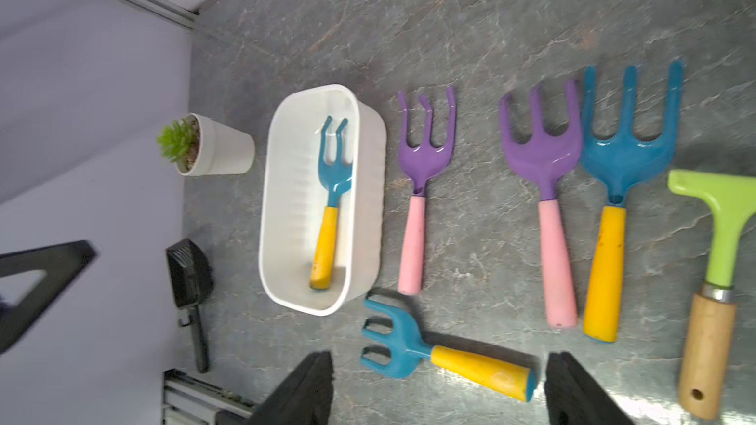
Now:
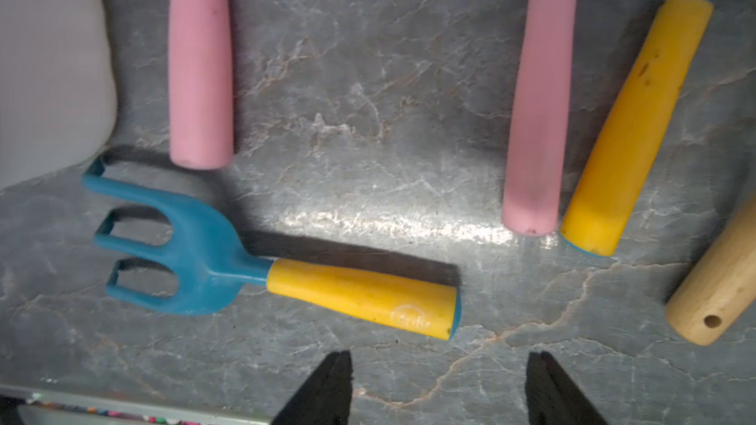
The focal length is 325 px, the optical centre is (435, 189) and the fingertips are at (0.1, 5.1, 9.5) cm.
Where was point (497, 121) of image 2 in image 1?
[540, 267]
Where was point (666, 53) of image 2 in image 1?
[608, 230]
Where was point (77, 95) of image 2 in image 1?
[370, 266]
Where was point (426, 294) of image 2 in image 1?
[511, 368]
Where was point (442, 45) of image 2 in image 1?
[509, 234]
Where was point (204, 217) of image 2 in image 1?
[406, 320]
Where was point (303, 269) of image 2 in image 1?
[448, 350]
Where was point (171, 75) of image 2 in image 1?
[402, 256]
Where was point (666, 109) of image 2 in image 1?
[616, 256]
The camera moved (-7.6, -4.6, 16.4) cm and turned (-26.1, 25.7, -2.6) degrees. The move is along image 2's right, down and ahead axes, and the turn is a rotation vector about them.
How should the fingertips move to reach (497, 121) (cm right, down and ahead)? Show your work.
In image 1: (540, 267)
Lens distortion: small
With the camera's turn undone = (540, 267) rotated by (26.1, -25.7, 2.6) degrees = (388, 115)
Disparity in x = 388 - 497 = -109 px
Pixels from centre = 388 - 435 = -47 px
Depth = (focal length * move right - pixels from centre * move ahead) / disparity = (325 * (-7.6) - (-47) * 16.4) / (-109) = (-2470 - (-770.8)) / (-109) = -1699.2 / (-109) = 15.6 cm
Right of the camera: about 3.0 cm
Down from the camera: about -3.0 cm
From the fingertips = (right, down, depth) - fingertips = (3.0, -3.0, 15.6) - (0.1, 5.1, 9.5) = (2.9, -8.1, 6.1) cm
Between the fingers? no
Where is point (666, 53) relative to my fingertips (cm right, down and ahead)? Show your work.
In image 1: (608, 230)
Lens distortion: small
With the camera's turn undone = (608, 230) rotated by (26.1, -25.7, 2.6) degrees = (451, 84)
Disparity in x = 451 - 666 = -215 px
Pixels from centre = 451 - 435 = 16 px
Depth = (focal length * move right - pixels from centre * move ahead) / disparity = (325 * (-7.6) - 16 * 16.4) / (-215) = (-2470 - 262.4) / (-215) = -2732.4 / (-215) = 12.7 cm
Right of the camera: about 9.0 cm
Down from the camera: about -4.9 cm
From the fingertips = (right, down, depth) - fingertips = (9.0, -4.9, 12.7) - (0.1, 5.1, 9.5) = (8.9, -10.0, 3.2) cm
Between the fingers? no
